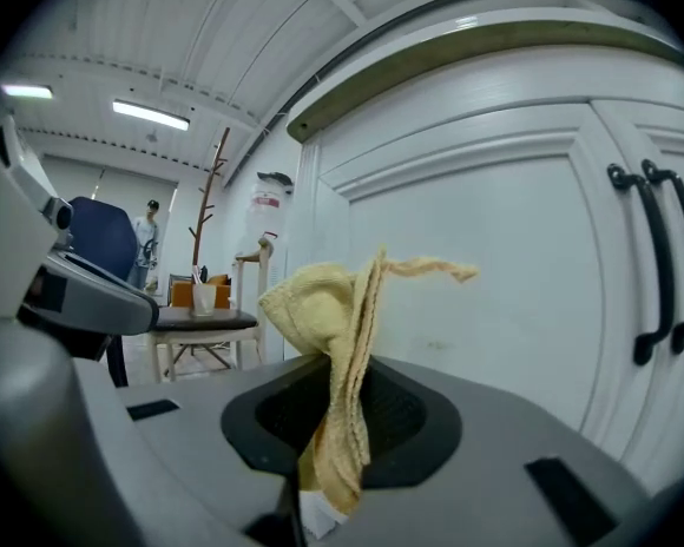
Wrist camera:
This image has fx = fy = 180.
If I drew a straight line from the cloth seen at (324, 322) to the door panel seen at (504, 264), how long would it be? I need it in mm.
111
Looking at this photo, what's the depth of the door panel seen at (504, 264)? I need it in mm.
85
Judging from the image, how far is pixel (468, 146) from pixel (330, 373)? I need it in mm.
172
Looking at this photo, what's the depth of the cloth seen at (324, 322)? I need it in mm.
87
